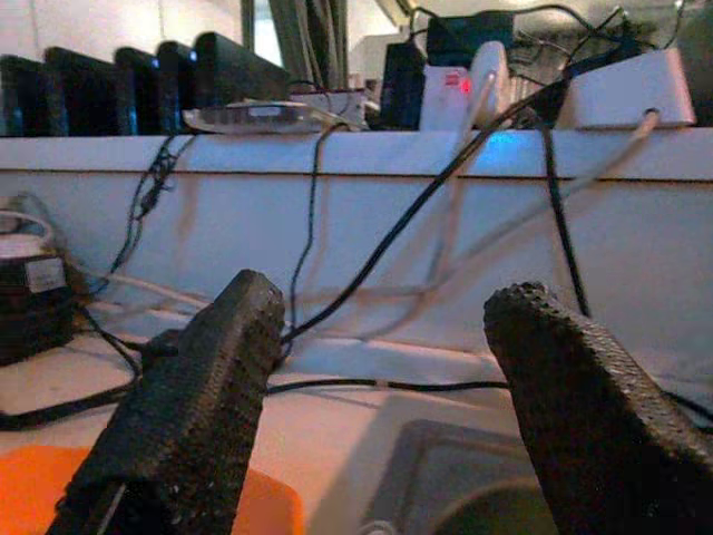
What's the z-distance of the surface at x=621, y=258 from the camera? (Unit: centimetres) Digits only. 33.2
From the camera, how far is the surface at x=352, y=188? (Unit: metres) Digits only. 0.388
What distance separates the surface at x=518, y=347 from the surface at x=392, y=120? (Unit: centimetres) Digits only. 38.1
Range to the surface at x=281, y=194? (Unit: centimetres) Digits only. 41.4
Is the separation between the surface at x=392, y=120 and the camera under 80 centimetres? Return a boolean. True
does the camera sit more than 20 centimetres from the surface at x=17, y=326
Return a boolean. True
